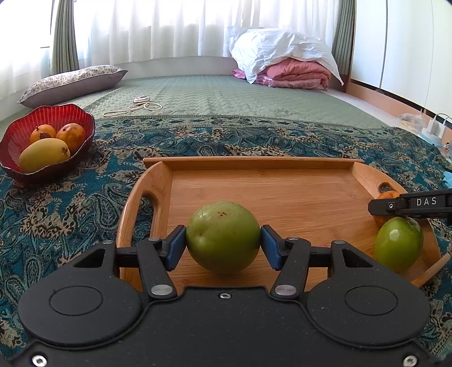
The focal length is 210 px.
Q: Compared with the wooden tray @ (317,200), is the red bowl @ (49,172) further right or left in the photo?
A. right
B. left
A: B
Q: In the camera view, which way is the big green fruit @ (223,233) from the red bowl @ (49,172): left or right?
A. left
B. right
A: B
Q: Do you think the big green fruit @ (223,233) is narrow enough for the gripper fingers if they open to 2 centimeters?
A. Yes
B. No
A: B
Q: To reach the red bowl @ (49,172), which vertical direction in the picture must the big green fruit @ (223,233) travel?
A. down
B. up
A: B
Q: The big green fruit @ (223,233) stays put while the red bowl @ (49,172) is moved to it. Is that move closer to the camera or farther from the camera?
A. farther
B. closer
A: B
